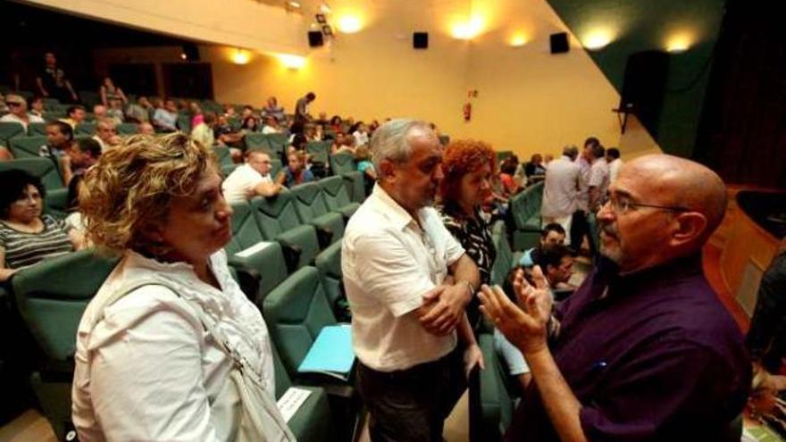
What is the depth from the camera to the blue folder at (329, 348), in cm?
177.1
